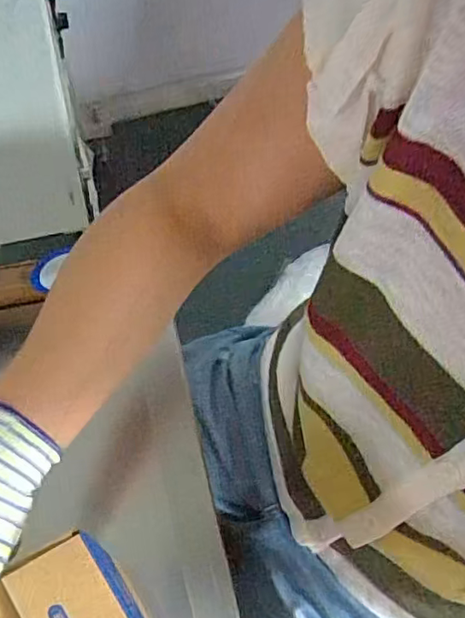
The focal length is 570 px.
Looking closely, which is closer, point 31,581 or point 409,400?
point 31,581

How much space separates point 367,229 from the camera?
0.975 ft

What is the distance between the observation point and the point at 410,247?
28.7cm

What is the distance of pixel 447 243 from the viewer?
0.886ft

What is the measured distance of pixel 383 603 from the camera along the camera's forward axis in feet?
1.51

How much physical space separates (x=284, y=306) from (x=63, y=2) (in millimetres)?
1136

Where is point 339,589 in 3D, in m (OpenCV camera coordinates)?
(0.094, 0.248, 0.478)

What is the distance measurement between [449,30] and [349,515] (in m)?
0.28

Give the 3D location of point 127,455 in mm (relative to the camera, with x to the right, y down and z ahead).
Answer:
(-109, 154, 565)

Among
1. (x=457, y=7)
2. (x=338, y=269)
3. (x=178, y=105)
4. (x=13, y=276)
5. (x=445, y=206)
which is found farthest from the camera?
(x=178, y=105)

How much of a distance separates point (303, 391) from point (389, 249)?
0.14 metres

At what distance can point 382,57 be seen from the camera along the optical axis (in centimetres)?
25.7

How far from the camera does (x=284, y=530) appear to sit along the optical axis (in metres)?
0.50

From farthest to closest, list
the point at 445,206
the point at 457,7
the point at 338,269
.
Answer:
the point at 338,269
the point at 445,206
the point at 457,7

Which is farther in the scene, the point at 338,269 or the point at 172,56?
the point at 172,56

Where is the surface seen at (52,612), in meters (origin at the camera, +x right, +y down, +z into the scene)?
(-0.087, 0.148, 0.249)

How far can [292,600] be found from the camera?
49.9 cm

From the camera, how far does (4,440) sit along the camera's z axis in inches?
11.18

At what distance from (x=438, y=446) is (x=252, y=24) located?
1.80 m

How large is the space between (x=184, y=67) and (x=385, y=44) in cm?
173.5

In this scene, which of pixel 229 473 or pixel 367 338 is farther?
pixel 229 473

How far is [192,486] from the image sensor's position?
59.0 cm

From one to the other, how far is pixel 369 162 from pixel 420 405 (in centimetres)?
12.9
